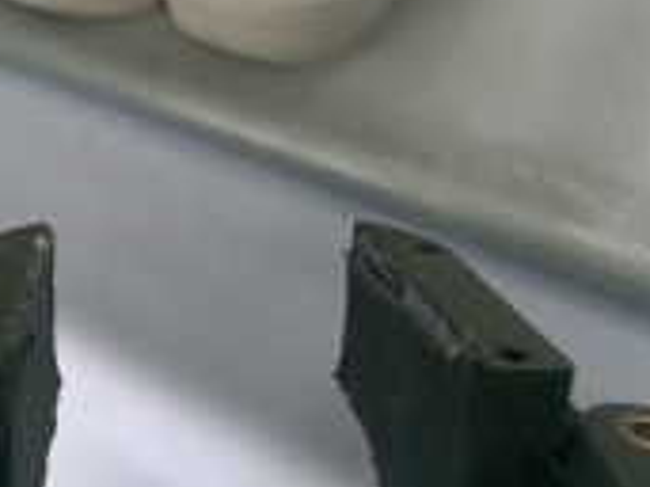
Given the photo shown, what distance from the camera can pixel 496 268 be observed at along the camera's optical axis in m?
0.185

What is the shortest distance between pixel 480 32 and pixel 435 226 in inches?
2.88

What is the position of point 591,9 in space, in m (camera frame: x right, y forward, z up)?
(0.070, 0.247, 0.064)

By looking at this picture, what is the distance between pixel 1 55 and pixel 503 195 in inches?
5.45

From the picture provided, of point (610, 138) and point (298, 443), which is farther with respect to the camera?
point (610, 138)

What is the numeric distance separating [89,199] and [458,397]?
0.131 meters

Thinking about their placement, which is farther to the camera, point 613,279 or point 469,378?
point 613,279

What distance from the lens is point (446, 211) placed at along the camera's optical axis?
0.190m

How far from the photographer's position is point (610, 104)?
0.725 feet

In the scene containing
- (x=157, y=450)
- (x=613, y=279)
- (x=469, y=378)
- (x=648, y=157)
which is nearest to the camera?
(x=469, y=378)

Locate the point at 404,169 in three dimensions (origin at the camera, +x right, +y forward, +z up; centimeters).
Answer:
(1.7, 19.9, 1.7)

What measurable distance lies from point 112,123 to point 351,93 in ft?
0.203

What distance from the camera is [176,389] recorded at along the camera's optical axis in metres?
0.159

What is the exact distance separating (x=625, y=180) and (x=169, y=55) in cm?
11.6

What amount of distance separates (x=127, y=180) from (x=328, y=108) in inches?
2.14

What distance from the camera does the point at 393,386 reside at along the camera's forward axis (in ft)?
0.307

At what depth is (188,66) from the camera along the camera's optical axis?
221mm

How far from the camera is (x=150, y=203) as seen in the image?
191 millimetres

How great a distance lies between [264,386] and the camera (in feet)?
0.530

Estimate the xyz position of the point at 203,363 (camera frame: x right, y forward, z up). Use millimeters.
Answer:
(-24, 164, -24)

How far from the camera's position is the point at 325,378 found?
6.47 inches

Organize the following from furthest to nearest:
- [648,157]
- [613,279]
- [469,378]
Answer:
[648,157]
[613,279]
[469,378]
